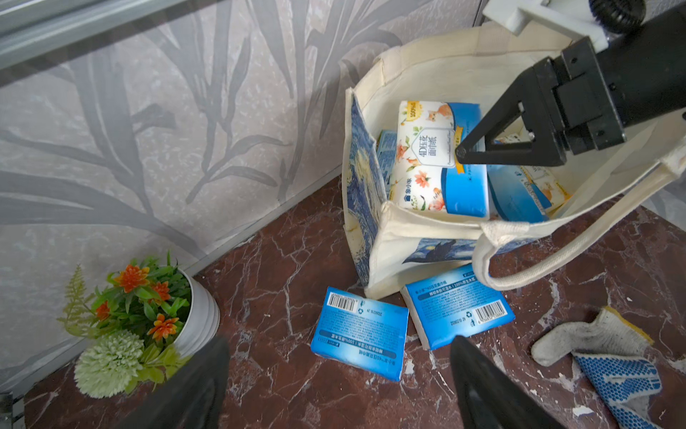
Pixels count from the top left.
Gripper needs to face the cream canvas bag at [463, 66]. What's the shift across and up/down, in centimetres? Roughly is fine. right: 18 cm, up: 11 cm
What's the straight-line gap from fingertip to the barcode label at [489, 311], in centimetres? Roughly is fine. about 34 cm
What direction, left or right, puts the gripper in line with the cat-print tissue pack at [434, 183]? right
Tell me the distance from the viewpoint to the cream canvas bag at [463, 66]. Use centimetres. Roughly is fine. about 35 cm
